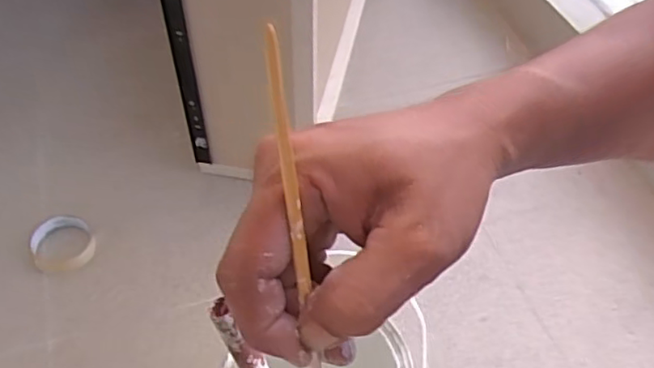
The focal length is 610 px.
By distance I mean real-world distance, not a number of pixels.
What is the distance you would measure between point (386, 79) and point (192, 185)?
42.1 centimetres

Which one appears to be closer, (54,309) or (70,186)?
(54,309)

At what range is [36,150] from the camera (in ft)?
3.098

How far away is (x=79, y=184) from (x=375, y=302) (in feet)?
2.697

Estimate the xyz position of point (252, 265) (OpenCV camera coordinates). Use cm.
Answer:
(-2.6, 2.8, 21.3)

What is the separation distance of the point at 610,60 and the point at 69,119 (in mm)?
901

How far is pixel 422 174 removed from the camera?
221mm

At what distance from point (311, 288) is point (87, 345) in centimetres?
62.9

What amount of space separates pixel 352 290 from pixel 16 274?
744 mm

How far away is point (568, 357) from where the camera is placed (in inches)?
30.26

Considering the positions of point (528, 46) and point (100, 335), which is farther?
point (528, 46)

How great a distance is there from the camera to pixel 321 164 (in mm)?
217

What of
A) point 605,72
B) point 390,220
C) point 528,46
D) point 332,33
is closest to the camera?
point 390,220

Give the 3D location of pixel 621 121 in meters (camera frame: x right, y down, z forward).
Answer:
(0.143, -0.031, 0.298)

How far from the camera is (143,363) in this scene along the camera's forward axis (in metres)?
0.740

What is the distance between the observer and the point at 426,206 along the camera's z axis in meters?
0.216

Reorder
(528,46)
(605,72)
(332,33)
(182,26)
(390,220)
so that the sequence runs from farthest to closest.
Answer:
(332,33), (528,46), (182,26), (605,72), (390,220)

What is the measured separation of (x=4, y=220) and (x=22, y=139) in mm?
153

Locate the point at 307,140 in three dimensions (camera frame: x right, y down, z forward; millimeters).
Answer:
(-7, -16, 222)

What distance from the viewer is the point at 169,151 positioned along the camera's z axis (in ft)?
3.262

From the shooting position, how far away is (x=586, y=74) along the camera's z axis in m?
0.289

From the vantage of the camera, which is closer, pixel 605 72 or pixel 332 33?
pixel 605 72

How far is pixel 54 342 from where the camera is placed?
76.0cm
